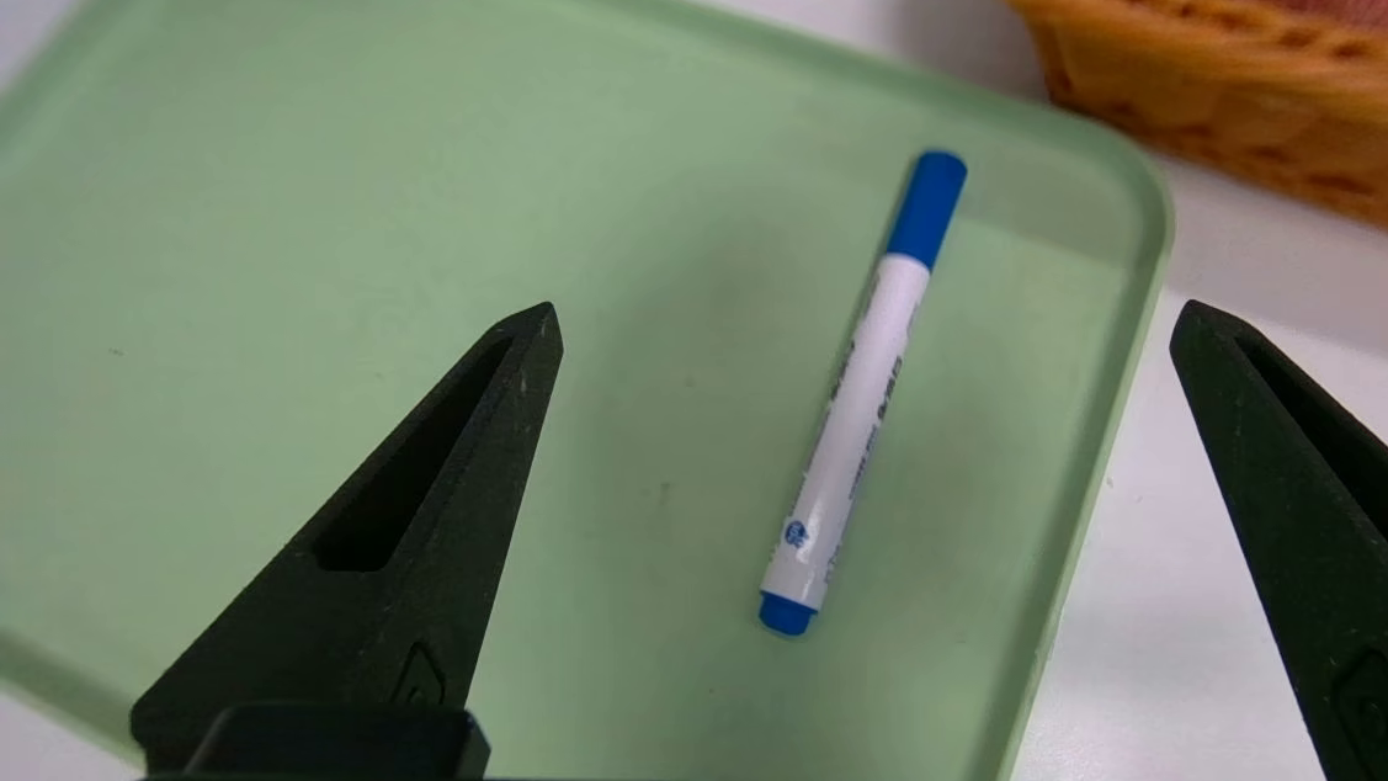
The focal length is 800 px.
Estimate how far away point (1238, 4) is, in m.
0.17
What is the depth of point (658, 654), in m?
0.22
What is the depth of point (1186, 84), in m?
0.21
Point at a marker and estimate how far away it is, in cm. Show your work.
Location: (872, 361)
Endpoints: (779, 631), (940, 152)
Apparent size = sqrt((940 - 779)**2 + (631 - 152)**2) = 505 px
Actual size ~ 15.2 cm
Depth = focal length * actual size / apparent size = 800 * 15.2 / 505 = 24.1 cm
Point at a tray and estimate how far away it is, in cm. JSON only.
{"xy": [370, 131], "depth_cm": 27.3}
